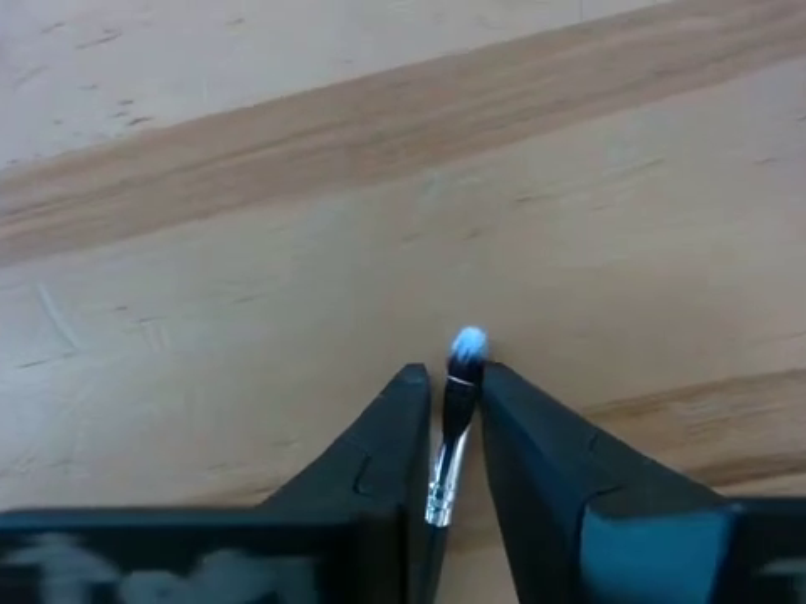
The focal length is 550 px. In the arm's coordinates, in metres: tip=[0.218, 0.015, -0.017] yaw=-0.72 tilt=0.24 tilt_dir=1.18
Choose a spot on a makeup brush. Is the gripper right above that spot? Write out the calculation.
Makeup brush: at (469, 354)
Spot straight below the gripper: (464, 389)
Error right in the image: about 0.001 m
Error up in the image: about 0.008 m
Image right, in the arm's axes = (cos(yaw), sin(yaw)) = (cos(-0.72), sin(-0.72)) = (0.752, -0.659)
Image up, in the arm's axes = (-sin(yaw), cos(yaw)) = (0.659, 0.752)
Move = error right * image right + error up * image up = 0.001 * (0.752, -0.659) + 0.008 * (0.659, 0.752) = (0.006, 0.005) m
Target = tip + move = (0.218, 0.015) + (0.006, 0.005) = (0.224, 0.020) m
Length of the move = sqrt(0.006^2 + 0.005^2) = 0.008 m
Lined up (within 0.02 m)? 0.008 < 0.02, so yes
